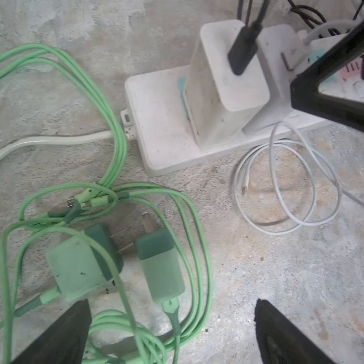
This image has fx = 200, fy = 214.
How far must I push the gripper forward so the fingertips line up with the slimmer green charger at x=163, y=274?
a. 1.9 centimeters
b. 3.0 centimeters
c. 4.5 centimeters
c.
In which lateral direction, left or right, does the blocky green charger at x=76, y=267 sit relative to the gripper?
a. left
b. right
a.
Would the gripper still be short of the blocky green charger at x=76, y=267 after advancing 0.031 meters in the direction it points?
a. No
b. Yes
b.
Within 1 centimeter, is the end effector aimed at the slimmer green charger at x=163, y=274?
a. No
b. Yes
a.
